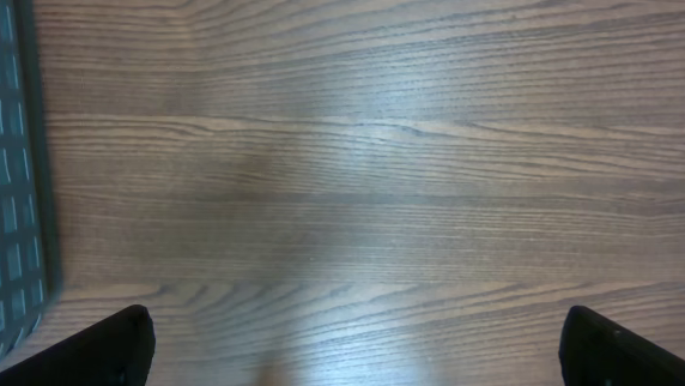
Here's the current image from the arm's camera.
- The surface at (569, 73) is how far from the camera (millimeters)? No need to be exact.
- Approx. 377 mm
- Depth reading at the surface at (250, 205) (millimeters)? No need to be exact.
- Approx. 377 mm
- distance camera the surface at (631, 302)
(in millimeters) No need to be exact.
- Approx. 409 mm
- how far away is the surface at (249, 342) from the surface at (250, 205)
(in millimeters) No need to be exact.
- Approx. 139 mm
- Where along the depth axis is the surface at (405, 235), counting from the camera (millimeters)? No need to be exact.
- Approx. 388 mm
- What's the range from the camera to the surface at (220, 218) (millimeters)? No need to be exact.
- Approx. 377 mm
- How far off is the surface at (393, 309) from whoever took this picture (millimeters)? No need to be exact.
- Approx. 397 mm
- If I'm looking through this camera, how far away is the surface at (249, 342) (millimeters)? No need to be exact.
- Approx. 394 mm
